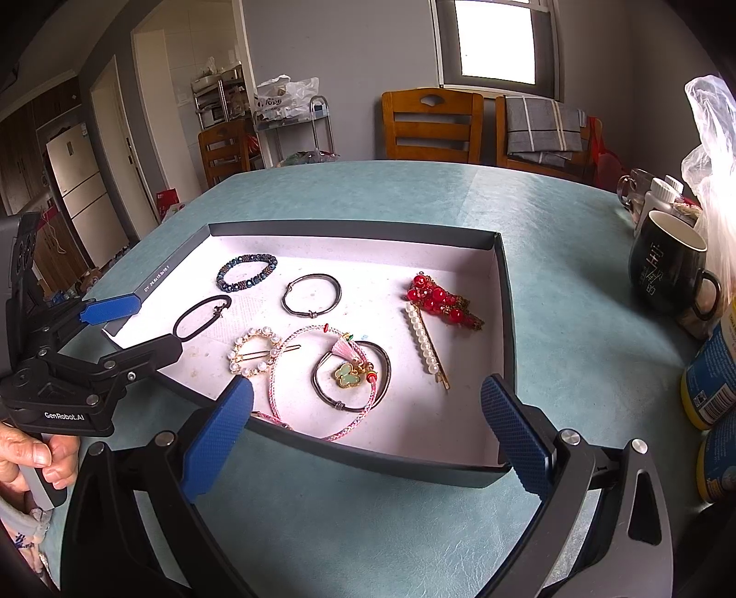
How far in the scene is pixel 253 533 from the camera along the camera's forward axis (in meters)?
0.10

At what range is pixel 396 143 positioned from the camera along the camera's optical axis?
106.0 cm

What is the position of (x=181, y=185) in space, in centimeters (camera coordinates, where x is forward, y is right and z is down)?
(189.4, -156.0, -99.1)

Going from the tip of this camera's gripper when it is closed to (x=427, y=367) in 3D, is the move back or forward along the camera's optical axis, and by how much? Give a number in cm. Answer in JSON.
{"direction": "forward", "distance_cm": 3.4}

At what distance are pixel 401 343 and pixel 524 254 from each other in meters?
0.16

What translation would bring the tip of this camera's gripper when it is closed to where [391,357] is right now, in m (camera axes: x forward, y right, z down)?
(0.043, 0.015, -0.002)

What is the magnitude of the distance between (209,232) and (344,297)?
7.38 inches

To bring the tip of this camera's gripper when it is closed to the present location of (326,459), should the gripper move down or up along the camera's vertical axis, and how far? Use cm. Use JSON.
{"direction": "down", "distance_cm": 4.5}

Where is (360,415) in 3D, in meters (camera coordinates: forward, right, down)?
(0.144, -0.002, 0.061)

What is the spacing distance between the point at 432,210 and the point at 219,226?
0.804 feet

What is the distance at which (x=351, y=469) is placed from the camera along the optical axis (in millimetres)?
125

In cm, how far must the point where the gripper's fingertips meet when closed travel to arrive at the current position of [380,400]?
2.8

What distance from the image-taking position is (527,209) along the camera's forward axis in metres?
0.31

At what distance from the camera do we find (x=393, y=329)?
7.44 inches

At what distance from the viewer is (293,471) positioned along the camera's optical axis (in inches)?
4.94

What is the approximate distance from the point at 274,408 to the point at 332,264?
142mm

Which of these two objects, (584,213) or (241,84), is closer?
(584,213)

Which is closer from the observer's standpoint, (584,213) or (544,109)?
(584,213)

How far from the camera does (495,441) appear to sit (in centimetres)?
11.4

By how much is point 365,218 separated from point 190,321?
21.8 cm

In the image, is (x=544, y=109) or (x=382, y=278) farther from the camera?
(x=544, y=109)

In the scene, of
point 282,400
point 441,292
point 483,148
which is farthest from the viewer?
point 483,148

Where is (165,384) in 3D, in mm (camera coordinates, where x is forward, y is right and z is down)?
(159, -142, 59)

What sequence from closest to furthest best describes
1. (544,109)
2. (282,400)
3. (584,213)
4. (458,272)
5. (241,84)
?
1. (282,400)
2. (458,272)
3. (584,213)
4. (544,109)
5. (241,84)

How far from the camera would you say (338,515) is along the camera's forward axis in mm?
107

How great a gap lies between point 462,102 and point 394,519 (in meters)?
1.21

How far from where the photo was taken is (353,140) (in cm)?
118.2
